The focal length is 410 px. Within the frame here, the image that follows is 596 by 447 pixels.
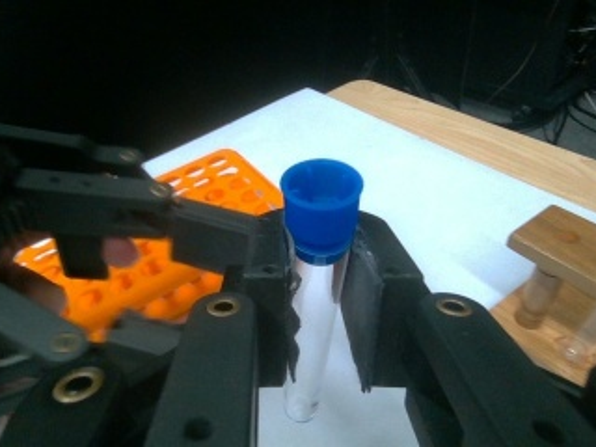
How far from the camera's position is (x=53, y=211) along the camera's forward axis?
0.128m

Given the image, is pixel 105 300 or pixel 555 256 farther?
pixel 105 300

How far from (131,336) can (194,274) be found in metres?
0.194

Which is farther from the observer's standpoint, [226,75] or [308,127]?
[226,75]

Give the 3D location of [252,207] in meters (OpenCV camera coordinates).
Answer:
(-0.035, -0.012, 0.305)

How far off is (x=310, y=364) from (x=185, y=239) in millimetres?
58

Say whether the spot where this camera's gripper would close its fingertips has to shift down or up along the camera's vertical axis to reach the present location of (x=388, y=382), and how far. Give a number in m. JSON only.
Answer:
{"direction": "down", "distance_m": 0.026}

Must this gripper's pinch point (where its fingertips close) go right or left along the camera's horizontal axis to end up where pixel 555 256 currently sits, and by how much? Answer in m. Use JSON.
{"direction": "right", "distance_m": 0.115}

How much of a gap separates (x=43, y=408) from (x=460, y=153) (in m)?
0.451

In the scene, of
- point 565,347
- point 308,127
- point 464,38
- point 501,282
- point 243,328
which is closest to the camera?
point 243,328

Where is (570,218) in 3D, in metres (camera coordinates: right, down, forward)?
(0.134, -0.002, 0.206)

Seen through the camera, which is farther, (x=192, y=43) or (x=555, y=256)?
(x=192, y=43)

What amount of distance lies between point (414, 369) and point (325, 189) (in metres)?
0.037

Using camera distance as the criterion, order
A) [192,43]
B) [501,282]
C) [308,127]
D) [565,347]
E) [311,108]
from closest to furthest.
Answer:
1. [565,347]
2. [501,282]
3. [308,127]
4. [311,108]
5. [192,43]

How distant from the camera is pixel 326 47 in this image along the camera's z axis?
1400mm

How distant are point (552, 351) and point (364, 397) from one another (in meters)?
0.107

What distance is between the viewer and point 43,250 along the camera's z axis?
11.93 inches

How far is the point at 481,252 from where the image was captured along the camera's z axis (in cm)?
30.9

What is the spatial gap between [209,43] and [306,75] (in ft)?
1.462

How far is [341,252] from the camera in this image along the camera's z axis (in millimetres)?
75

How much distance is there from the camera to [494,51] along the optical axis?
54.37 inches

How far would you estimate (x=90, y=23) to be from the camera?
0.772m

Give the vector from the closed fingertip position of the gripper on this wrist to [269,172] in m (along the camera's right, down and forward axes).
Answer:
(-0.033, -0.060, 0.311)

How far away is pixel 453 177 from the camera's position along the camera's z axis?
0.377 metres

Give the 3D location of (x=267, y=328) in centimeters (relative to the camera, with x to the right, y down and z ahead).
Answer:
(-0.6, 1.9, 7.4)

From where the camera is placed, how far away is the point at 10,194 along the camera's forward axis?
0.414 ft

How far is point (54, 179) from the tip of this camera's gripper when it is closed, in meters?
0.085
